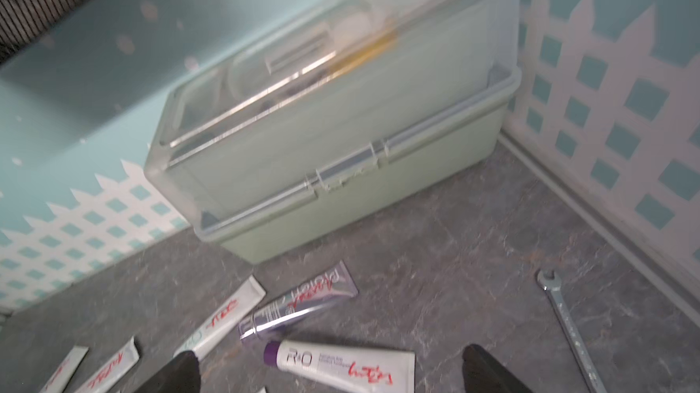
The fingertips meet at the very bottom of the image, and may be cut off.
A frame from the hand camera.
How far forward of the tool tip is the white toothpaste tube at (372, 373), along the tool axis?
a. 129 mm b. 260 mm
Answer:
a
Is the white toothpaste tube at (372, 373) further left than the gripper is?
a. Yes b. No
Answer:
b
